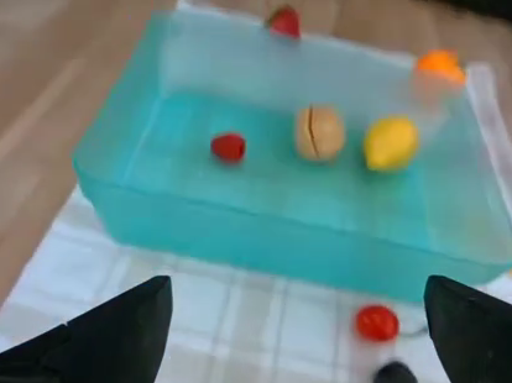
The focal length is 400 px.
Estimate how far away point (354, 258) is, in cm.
23.1
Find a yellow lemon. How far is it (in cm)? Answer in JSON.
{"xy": [391, 137], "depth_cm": 31.6}
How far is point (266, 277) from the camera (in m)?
0.265
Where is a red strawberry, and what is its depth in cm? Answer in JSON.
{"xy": [283, 20], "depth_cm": 40.7}
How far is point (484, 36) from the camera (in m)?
0.562
